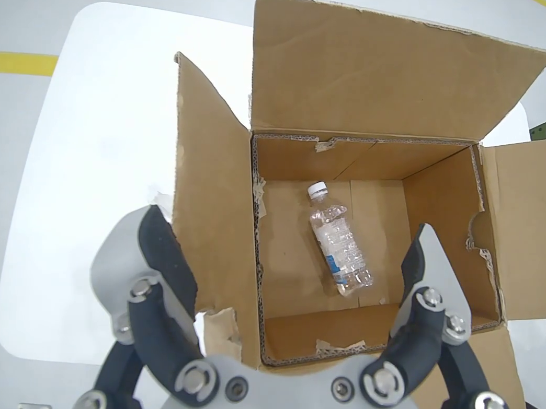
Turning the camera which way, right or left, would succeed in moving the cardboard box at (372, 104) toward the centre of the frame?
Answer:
right
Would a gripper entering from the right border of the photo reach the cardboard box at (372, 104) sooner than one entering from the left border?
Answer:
yes
